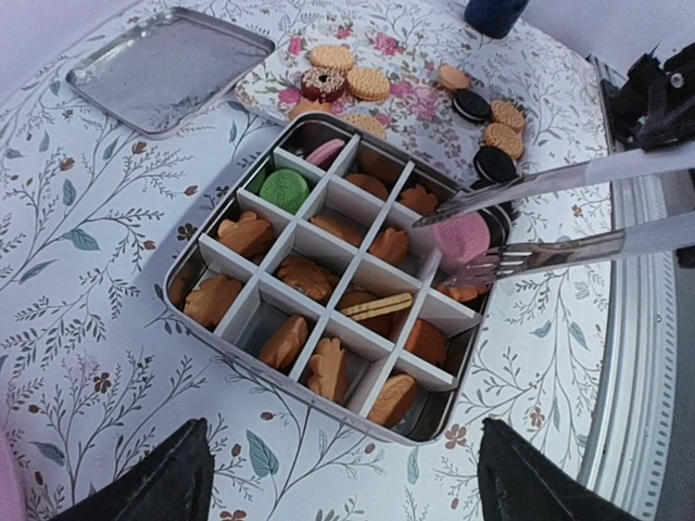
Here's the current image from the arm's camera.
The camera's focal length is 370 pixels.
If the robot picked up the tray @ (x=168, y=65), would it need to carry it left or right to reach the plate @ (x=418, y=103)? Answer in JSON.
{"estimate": "right"}
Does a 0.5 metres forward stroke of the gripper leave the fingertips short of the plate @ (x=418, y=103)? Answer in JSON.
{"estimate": false}
